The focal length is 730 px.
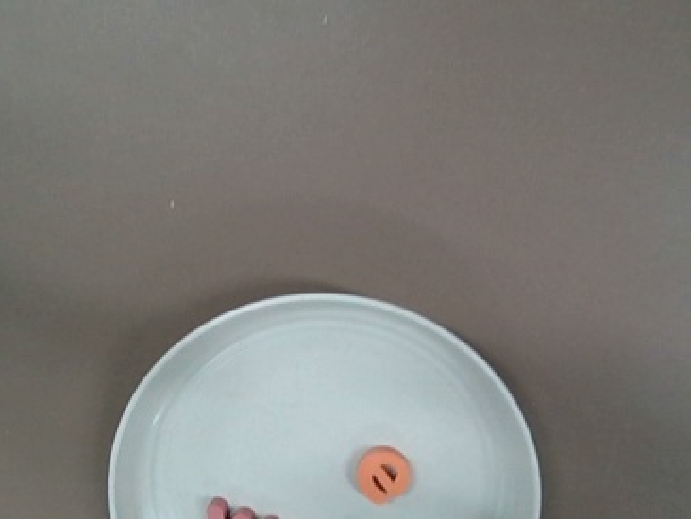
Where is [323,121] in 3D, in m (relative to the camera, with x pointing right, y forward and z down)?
(-0.009, 0.332, -0.060)

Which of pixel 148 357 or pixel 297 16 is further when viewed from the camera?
pixel 148 357

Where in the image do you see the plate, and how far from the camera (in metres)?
(278,402), 0.343 metres

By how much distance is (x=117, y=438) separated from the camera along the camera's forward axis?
1.072ft

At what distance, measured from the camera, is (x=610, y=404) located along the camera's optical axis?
0.340 meters

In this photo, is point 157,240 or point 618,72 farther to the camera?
point 157,240

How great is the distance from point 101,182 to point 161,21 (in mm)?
76

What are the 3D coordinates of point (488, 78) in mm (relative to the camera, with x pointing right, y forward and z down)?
(62, 325, -79)

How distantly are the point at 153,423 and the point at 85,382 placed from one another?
0.141 feet

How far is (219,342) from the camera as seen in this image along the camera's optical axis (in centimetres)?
33.0

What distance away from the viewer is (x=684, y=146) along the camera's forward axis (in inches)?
12.74

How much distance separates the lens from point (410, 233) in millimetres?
335

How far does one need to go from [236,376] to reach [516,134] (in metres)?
0.168

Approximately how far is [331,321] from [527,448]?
0.105 meters

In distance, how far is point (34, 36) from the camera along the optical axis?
1.098 ft

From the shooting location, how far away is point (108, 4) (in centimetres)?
33.1

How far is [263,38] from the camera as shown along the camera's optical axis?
12.94 inches
